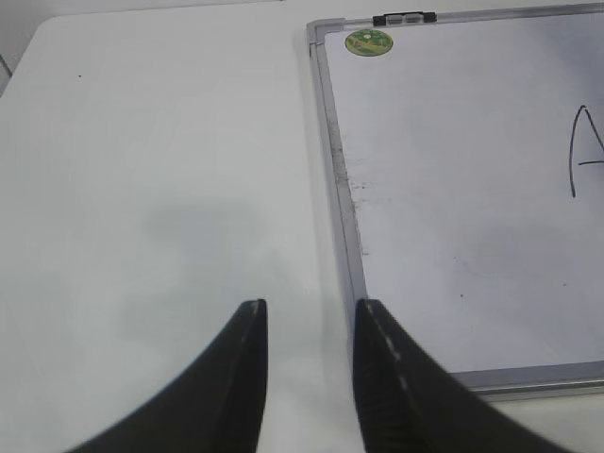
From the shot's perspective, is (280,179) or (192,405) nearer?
(192,405)

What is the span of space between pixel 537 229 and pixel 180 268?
278 millimetres

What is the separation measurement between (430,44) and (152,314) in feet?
1.346

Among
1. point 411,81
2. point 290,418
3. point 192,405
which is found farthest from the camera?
point 411,81

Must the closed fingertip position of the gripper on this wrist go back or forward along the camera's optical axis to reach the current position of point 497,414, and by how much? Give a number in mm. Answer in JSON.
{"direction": "back", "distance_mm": 48}

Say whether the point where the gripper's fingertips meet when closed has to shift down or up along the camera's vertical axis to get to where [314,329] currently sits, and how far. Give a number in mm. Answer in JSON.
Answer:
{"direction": "down", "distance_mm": 47}

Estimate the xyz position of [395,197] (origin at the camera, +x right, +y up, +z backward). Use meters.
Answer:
(0.079, 0.011, -0.390)

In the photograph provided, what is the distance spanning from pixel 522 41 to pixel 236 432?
0.561m

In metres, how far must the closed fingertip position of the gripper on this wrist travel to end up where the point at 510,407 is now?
0.225

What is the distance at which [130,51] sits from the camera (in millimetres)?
548

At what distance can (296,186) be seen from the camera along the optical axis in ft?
1.331

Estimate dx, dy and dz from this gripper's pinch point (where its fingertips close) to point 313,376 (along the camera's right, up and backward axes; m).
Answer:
(0.005, -0.071, -0.180)

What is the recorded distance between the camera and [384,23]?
0.550 m

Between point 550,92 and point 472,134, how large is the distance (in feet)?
0.346

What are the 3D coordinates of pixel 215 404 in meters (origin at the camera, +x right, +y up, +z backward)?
(-0.013, -0.030, -0.072)

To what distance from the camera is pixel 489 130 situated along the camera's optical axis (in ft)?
1.426

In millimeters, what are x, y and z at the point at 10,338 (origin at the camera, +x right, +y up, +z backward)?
(-202, -88, -324)

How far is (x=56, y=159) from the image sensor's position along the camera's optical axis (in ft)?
1.431

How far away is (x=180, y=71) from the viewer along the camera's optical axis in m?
0.520

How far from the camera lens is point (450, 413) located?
70 mm

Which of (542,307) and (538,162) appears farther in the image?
(538,162)

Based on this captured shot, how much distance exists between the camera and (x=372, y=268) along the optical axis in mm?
348

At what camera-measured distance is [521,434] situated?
0.065 m

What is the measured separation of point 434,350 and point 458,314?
0.107 feet

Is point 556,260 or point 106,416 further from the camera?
point 556,260

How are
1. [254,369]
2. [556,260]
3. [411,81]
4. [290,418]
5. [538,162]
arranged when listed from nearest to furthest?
[254,369]
[290,418]
[556,260]
[538,162]
[411,81]

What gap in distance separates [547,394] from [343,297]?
140mm
